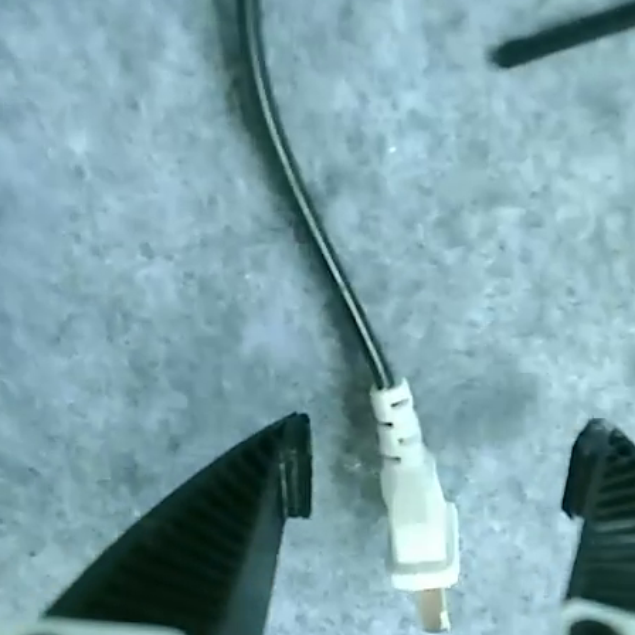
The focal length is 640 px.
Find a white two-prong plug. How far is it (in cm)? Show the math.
Position in the image: (424, 560)
Endpoints: (387, 509), (449, 503)
Span in pixels = sqrt((449 - 387)**2 + (509 - 503)**2) = 62 px
Real span ~ 1.3 cm
Depth = focal length * real span / span in pixels = 640 * 1.3 / 62 = 13.4 cm
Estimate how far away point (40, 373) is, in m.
0.13
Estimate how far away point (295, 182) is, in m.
0.11
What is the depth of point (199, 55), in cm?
10.4
